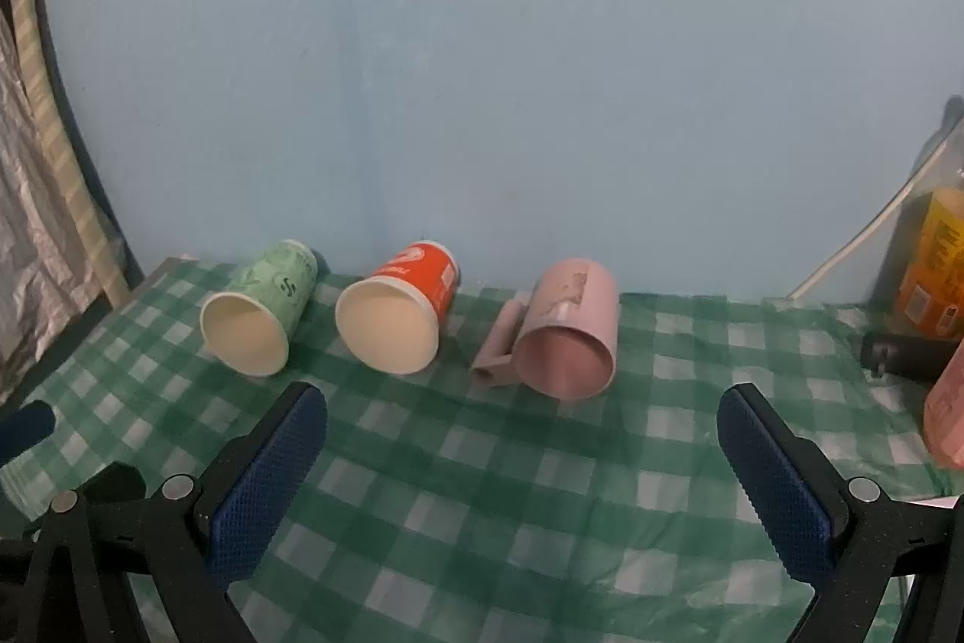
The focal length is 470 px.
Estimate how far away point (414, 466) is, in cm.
29.6
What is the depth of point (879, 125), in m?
0.315
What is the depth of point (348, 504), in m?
0.268
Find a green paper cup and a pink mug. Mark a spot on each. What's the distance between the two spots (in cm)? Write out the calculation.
Green paper cup: at (247, 325), depth: about 38.2 cm
Pink mug: at (562, 349), depth: about 35.6 cm
Difference across the image: about 28.6 cm
Depth difference = 38.2 - 35.6 = 2.6 cm
Straight-line distance = sqrt(difference across the image^2 + depth difference^2) = sqrt(28.6^2 + 2.6^2) = 28.7 cm
